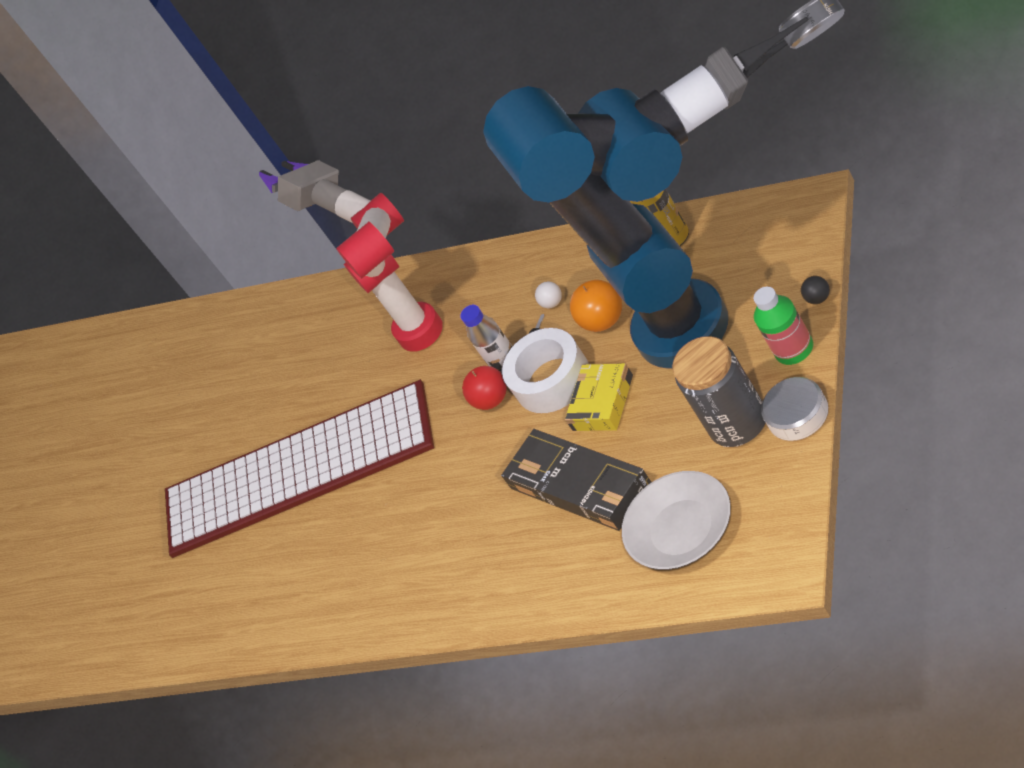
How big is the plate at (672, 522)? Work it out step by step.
Physical size ≈ 15.3 cm
Edge pixels: (635, 560), (716, 479)
Apparent size = √((716 − 635)² + (560 − 479)²) = 115 px
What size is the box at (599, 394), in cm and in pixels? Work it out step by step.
Physical size ≈ 10.1 cm
Edge pixels: (589, 430), (608, 364)
Apparent size = √((608 − 589)² + (430 − 364)²) = 69 px
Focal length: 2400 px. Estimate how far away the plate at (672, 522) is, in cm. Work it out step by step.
Distance = focal length × physical size ÷ apparent size = 2400 × 15.3 ÷ 115 = 319.3 cm
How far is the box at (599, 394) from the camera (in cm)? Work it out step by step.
Distance = focal length × physical size ÷ apparent size = 2400 × 10.1 ÷ 69 = 351.3 cm
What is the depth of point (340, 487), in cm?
349.3
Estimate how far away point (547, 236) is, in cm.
362.4
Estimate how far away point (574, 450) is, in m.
3.299
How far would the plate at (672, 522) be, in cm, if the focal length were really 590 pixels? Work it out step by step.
Distance = focal length × physical size ÷ apparent size = 590 × 15.3 ÷ 115 = 78.5 cm
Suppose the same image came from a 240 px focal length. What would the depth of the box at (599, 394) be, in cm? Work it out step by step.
Distance = focal length × physical size ÷ apparent size = 240 × 10.1 ÷ 69 = 35.1 cm
